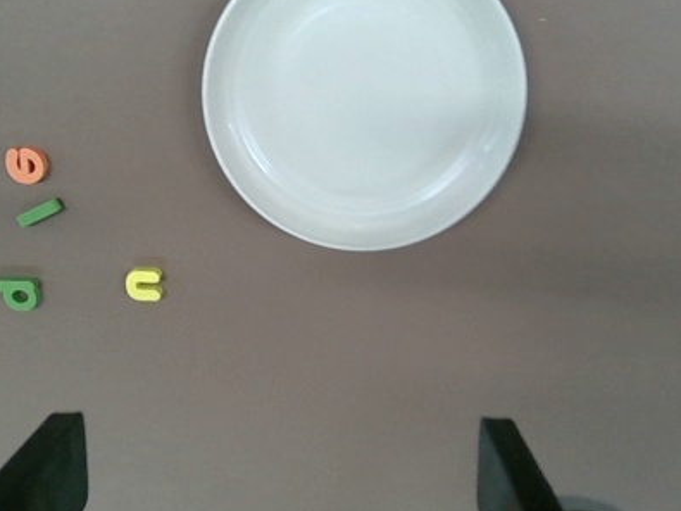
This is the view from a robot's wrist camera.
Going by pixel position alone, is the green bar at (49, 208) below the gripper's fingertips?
No.
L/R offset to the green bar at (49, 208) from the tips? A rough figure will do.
My estimate is 18 cm left.
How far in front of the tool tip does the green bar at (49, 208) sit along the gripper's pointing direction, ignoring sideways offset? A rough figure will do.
Still 30 cm.
